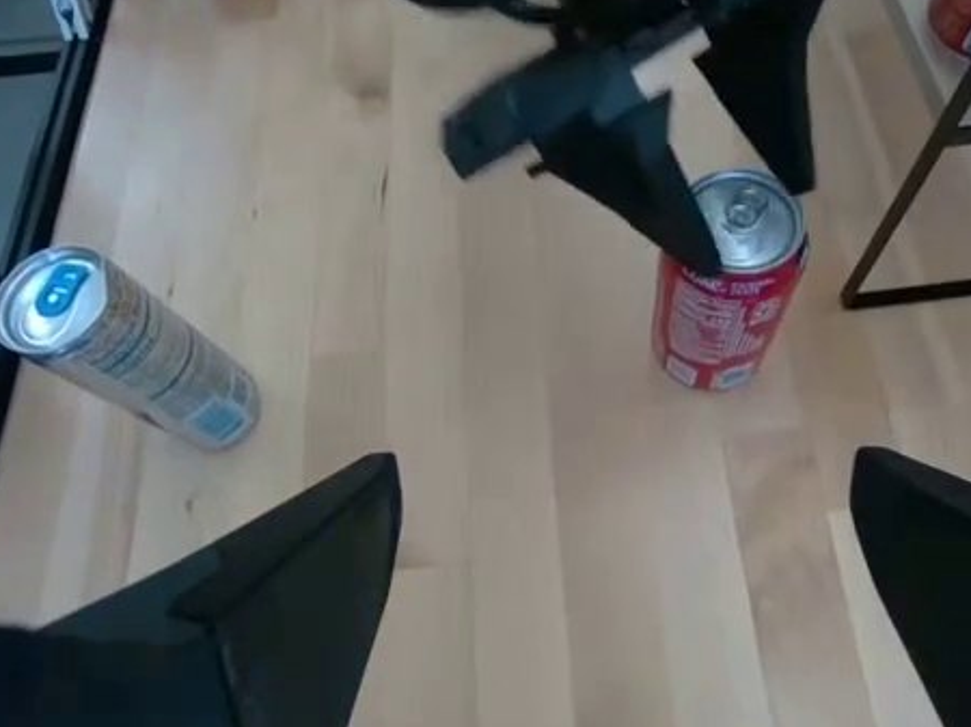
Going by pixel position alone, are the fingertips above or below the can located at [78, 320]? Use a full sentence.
In the image, the fingertips are below the can located at [78, 320].
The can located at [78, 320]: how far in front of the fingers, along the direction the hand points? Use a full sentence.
Moving straight along its axis, the tool tip reaches the level of the can located at [78, 320] after 180 mm.
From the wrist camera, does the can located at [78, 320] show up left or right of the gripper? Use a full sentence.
For alignment with the can located at [78, 320], the direction of travel is left.
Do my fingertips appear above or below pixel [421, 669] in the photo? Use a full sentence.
In the photo, the fingertips are above pixel [421, 669].
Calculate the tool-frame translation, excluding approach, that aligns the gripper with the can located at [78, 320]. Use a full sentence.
The alignment correction needed for the can located at [78, 320] in the gripper's frame is 207 mm left and 23 mm down.
